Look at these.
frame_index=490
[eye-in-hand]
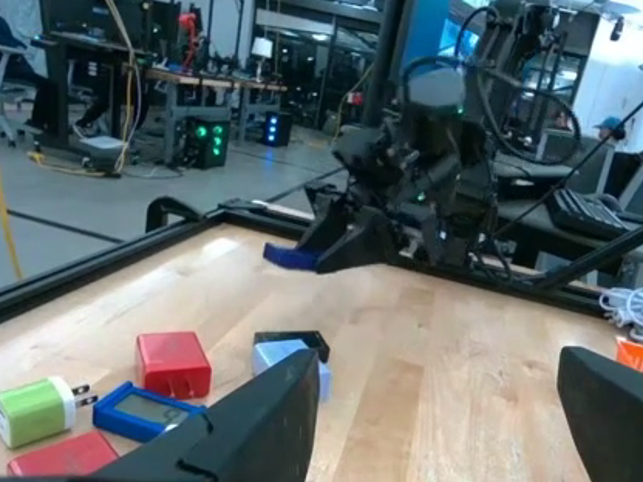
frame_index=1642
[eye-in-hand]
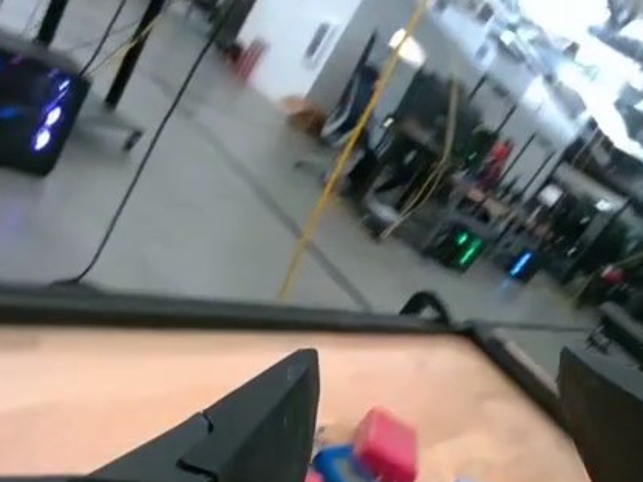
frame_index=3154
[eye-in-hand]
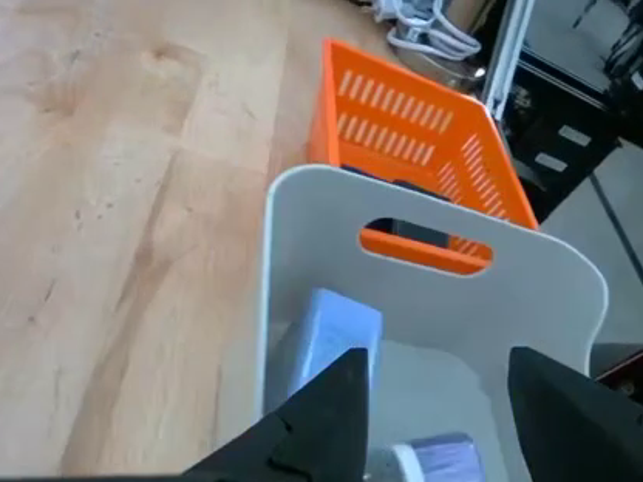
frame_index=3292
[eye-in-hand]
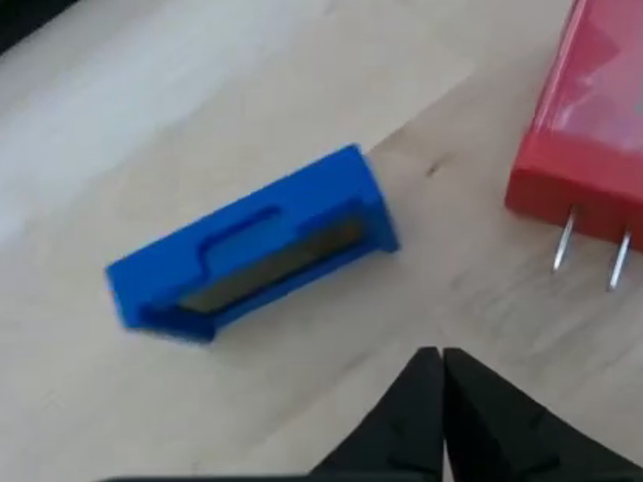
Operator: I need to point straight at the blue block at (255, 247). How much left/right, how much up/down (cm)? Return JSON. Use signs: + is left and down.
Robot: {"left_cm": 3.8, "down_cm": -2.6}
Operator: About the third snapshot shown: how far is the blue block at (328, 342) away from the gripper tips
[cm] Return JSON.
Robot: {"value_cm": 6.4}
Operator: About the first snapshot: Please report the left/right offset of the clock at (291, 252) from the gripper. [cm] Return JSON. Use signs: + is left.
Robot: {"left_cm": 10.0}
